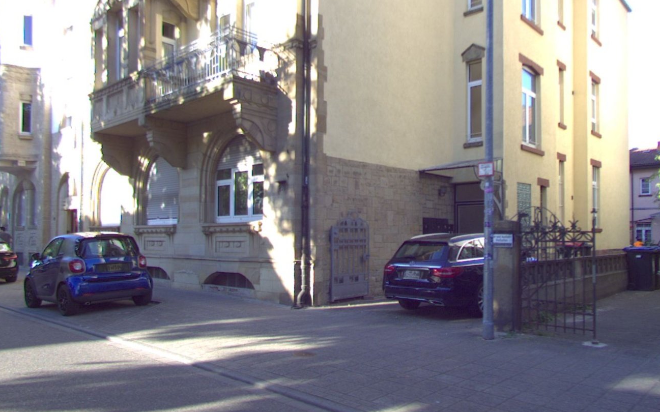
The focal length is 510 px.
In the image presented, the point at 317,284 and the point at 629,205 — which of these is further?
the point at 629,205

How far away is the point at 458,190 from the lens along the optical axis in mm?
14509

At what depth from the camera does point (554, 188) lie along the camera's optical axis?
1574cm

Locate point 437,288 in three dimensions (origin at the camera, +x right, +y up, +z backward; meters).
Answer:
(1.83, -1.35, -8.46)

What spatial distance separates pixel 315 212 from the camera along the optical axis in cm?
1032

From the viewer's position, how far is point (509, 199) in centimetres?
1336

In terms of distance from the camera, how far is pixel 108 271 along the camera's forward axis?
9.93 metres

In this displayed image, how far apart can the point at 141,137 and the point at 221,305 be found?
6.59 meters

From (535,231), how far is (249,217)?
27.5ft

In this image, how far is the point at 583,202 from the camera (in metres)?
18.4

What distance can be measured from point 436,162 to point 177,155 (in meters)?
6.73

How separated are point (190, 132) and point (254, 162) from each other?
8.08ft

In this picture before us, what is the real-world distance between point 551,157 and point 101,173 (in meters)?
15.1

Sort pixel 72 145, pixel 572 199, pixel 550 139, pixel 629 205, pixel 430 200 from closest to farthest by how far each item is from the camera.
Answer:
pixel 430 200 < pixel 550 139 < pixel 572 199 < pixel 72 145 < pixel 629 205

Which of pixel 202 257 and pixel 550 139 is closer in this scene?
pixel 202 257

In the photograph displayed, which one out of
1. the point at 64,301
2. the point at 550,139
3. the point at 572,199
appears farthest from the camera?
the point at 572,199

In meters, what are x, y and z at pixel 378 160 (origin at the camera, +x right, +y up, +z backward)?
(1.13, 1.02, -11.78)

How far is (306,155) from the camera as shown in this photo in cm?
1049

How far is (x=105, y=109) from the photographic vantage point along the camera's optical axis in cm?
1408

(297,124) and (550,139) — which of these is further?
(550,139)

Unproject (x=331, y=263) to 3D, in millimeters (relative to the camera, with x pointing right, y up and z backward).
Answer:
(28, -1164, -10516)

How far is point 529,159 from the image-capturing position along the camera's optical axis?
1446 centimetres

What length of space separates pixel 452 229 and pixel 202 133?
7298 millimetres
